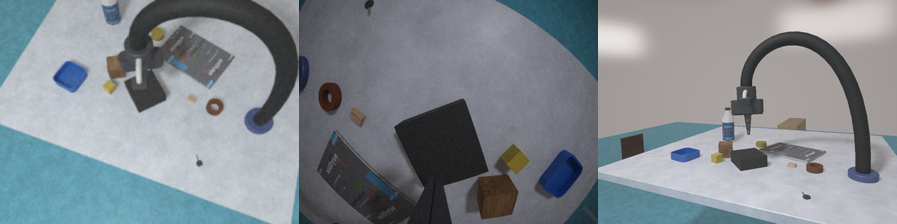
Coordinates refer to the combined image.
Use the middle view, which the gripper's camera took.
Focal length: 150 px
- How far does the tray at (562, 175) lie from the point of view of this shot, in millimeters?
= 257
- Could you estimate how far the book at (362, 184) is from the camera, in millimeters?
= 260
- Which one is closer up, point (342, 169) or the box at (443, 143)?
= box at (443, 143)
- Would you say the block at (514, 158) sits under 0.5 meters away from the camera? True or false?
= True
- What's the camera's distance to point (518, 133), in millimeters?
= 244
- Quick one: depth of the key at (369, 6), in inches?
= 8
